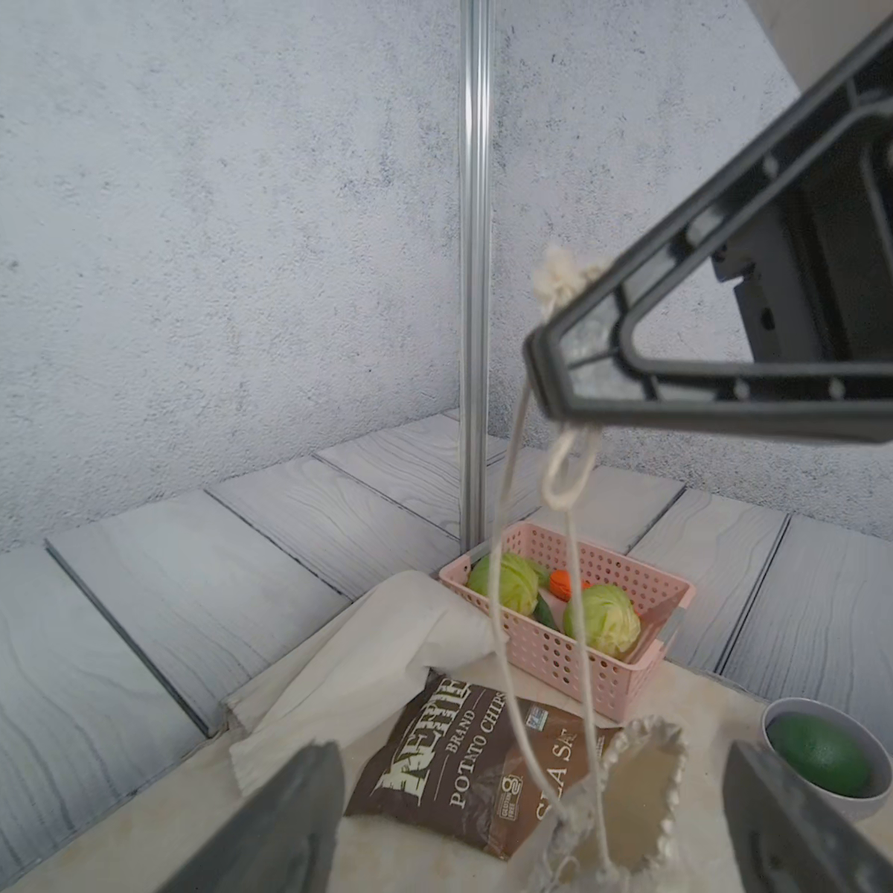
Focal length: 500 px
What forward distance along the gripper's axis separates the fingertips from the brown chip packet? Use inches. 8.5 in
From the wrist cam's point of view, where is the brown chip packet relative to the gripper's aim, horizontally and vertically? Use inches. left: 2.4 in and down: 13.1 in
